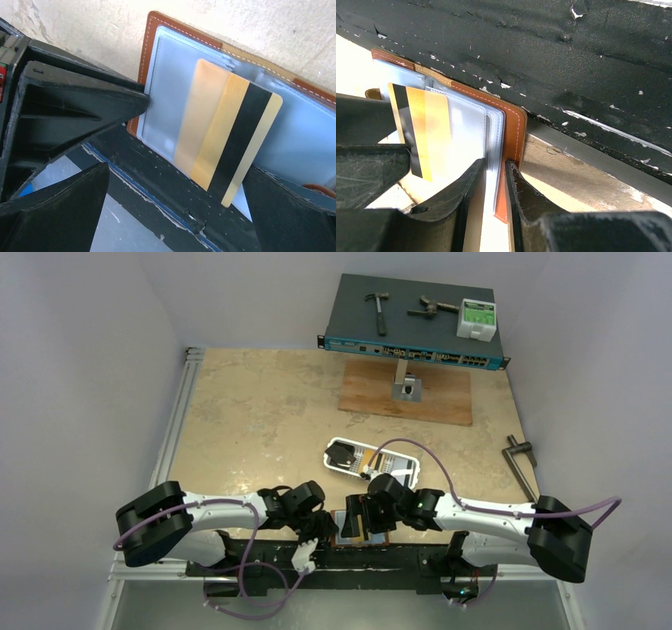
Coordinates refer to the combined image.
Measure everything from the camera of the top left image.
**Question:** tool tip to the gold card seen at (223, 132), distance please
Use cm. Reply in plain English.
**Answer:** Distance from the fingertips to the gold card seen at (223, 132): 4.0cm.

